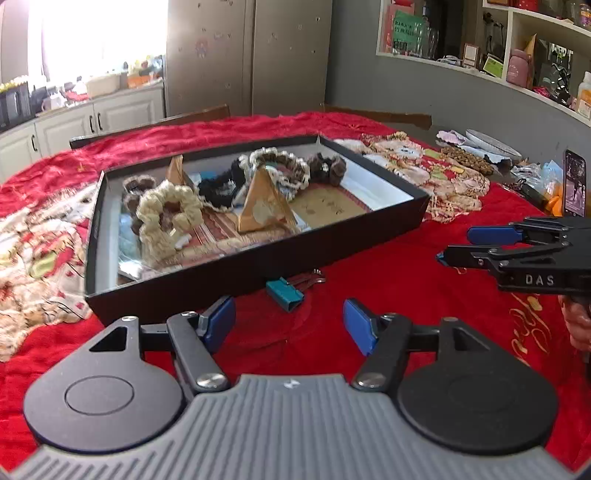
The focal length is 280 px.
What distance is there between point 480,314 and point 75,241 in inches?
15.72

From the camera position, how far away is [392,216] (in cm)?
24.5

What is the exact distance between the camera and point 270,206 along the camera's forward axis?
24.0cm

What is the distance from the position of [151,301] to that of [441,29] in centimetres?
337.2

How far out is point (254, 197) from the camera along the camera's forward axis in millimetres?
241

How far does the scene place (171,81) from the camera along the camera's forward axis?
43.36 inches

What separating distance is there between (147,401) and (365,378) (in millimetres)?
53

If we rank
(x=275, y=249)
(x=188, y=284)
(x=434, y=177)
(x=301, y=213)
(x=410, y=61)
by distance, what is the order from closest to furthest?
1. (x=188, y=284)
2. (x=275, y=249)
3. (x=301, y=213)
4. (x=434, y=177)
5. (x=410, y=61)

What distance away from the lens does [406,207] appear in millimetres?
250

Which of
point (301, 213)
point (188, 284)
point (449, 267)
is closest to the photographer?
point (188, 284)

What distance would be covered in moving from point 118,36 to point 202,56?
1014 millimetres

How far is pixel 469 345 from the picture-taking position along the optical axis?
75mm

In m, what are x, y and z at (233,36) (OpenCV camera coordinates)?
(-0.299, -0.995, 1.091)

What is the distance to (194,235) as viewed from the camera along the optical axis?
24.3cm

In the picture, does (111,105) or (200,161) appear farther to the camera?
(111,105)

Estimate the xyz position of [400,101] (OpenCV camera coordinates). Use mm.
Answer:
(513, -634, 1128)

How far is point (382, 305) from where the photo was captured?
0.20 m

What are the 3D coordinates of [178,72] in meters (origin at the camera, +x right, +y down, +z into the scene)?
(-0.560, -0.793, 1.089)

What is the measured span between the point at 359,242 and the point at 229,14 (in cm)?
139.1

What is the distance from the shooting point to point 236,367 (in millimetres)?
152

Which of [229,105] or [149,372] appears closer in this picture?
[149,372]

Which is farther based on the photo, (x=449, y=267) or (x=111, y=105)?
(x=111, y=105)

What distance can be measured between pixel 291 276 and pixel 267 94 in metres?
1.41
